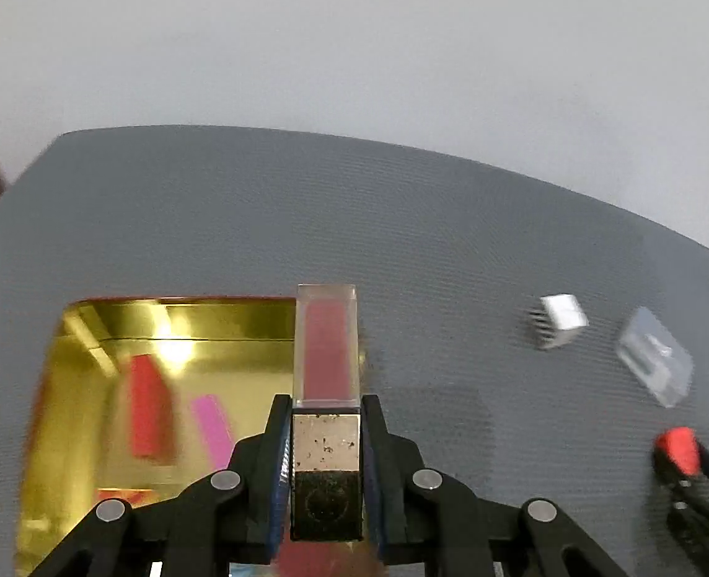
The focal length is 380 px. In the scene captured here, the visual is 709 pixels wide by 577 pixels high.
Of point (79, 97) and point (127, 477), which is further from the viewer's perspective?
point (79, 97)

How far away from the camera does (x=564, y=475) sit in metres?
0.185

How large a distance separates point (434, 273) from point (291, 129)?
0.708ft

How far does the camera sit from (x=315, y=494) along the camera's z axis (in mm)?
91

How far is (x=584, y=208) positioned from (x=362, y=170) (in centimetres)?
23.6

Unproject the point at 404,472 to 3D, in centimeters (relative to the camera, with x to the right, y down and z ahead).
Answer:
(1.3, 4.4, 8.5)

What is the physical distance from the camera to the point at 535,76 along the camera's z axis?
0.296 m

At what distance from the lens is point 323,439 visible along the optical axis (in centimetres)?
9.8

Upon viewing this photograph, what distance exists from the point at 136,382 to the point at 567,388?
257mm

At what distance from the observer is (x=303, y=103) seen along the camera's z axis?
0.342 m

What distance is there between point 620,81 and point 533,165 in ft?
0.474

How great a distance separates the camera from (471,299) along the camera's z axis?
0.254m

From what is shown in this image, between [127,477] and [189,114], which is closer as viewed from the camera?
[127,477]

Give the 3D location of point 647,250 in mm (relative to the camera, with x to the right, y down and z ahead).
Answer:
(321, -44, 326)

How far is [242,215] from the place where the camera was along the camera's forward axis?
0.280 meters

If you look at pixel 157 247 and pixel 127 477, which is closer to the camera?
pixel 127 477

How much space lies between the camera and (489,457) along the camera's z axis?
0.190 m

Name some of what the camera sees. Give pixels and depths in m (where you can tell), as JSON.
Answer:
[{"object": "red case", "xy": [678, 446]}, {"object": "red block", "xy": [146, 415], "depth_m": 0.153}, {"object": "cube", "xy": [559, 320], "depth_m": 0.225}, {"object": "pink block", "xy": [215, 427], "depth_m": 0.157}, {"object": "open gold-lined tin", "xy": [81, 384], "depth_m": 0.177}]
